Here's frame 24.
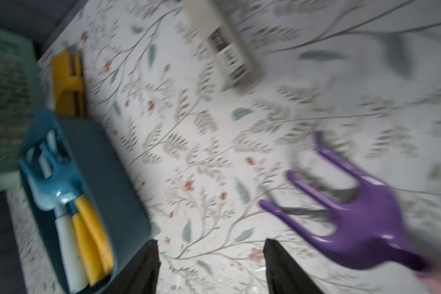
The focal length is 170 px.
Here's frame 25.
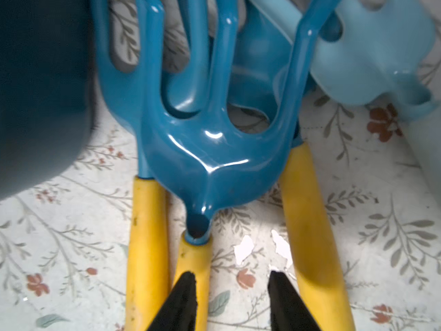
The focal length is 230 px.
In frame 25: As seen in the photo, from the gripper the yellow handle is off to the right.
